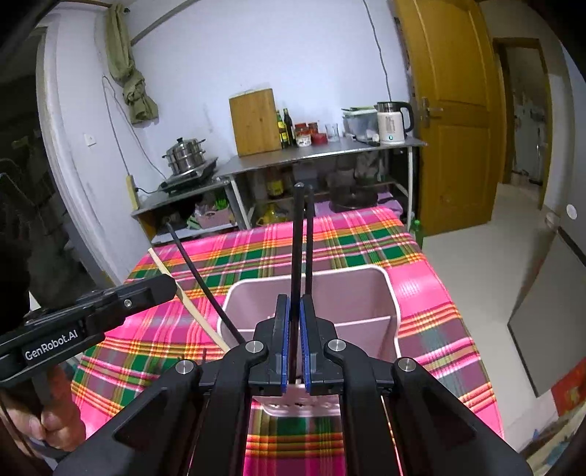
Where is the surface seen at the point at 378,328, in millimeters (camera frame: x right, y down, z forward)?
(75, 71, 176)

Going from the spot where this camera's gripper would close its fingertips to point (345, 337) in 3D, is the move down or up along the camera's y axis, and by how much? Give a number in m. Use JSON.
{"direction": "down", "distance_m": 0.044}

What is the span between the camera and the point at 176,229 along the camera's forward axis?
1.408 metres

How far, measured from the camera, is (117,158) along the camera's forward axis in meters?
1.050

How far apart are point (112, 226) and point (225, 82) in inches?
47.55

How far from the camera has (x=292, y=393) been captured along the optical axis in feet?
0.539

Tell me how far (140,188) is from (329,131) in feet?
4.446

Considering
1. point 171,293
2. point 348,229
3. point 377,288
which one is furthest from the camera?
point 348,229

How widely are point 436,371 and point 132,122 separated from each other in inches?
78.39

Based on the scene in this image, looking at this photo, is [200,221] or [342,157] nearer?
[200,221]

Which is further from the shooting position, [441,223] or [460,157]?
[441,223]

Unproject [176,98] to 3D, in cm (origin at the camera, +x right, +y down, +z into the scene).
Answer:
(-85.5, -109.5, 124.0)

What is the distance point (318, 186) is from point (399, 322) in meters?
1.453

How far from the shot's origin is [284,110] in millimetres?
1313

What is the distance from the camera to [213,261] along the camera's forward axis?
1.702ft

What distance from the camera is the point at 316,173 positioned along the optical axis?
1.482 metres

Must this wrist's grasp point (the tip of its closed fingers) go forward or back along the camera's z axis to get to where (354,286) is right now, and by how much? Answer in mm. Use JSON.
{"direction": "forward", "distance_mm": 81}

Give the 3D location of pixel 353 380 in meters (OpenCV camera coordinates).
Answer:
(0.020, 0.043, 0.061)

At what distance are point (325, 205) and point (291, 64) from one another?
1.029 m

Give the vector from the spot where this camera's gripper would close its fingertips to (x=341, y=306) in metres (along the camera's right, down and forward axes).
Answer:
(0.050, 0.025, 0.094)

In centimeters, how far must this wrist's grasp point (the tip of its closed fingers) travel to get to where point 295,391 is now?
9.0

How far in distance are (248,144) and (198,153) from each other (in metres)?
0.364

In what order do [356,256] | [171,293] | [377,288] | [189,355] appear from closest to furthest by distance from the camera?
[171,293], [377,288], [189,355], [356,256]

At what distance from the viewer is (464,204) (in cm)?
131.2

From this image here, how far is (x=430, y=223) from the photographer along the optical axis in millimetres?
1397

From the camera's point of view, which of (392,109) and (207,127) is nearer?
(392,109)

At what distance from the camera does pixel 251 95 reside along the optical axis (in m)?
1.246
